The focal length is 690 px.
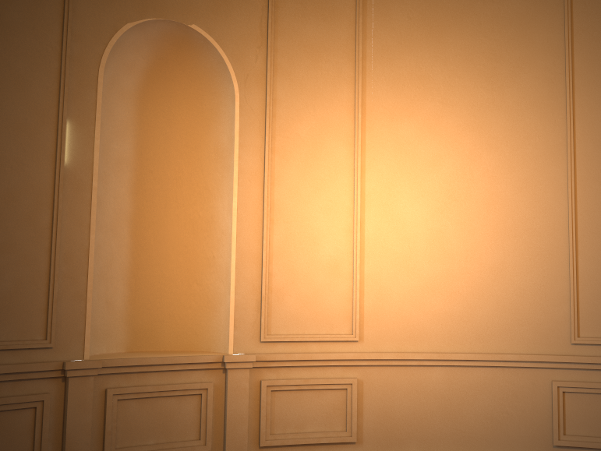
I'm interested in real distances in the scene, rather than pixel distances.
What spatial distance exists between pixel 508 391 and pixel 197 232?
2513 millimetres

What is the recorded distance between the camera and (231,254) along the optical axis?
483 centimetres

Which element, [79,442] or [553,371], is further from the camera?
[553,371]

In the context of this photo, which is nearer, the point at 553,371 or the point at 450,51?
the point at 553,371

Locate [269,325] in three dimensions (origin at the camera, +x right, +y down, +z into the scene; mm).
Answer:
(-214, 697, 4860)

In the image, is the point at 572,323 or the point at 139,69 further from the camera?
the point at 139,69

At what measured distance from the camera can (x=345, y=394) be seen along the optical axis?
16.1ft

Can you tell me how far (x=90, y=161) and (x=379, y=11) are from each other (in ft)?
7.84

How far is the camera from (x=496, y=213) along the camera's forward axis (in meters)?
4.98

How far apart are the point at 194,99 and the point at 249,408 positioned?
2.27m

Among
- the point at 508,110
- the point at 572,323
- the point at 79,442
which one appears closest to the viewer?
the point at 79,442

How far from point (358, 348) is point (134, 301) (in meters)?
1.61

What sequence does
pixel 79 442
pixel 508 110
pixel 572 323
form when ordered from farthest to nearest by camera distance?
pixel 508 110
pixel 572 323
pixel 79 442

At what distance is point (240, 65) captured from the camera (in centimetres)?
498

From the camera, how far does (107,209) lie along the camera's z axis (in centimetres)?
484

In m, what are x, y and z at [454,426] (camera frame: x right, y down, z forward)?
(1.10, 1.44, 4.87)

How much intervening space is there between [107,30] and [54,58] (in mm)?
412

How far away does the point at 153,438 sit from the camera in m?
4.50

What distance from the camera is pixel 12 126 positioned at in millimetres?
4148

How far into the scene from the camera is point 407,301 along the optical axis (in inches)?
197

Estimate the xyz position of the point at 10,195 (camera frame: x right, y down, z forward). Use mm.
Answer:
(-1647, -168, 4118)

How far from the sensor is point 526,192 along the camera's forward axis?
494cm

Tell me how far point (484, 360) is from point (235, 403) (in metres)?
1.78
